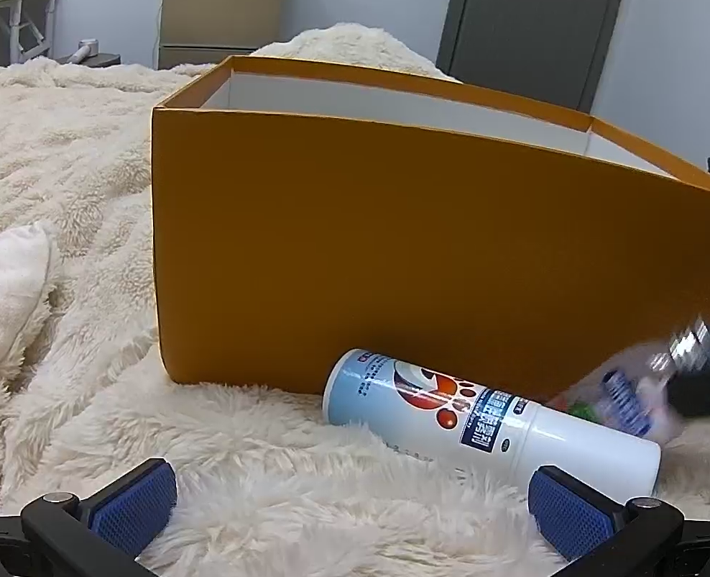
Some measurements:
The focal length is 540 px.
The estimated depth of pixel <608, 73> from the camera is 214.5 cm.
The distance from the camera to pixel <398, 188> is 19.6 cm.
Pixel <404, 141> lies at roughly 18.7 cm from the camera.
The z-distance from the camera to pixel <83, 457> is 18.7 cm.
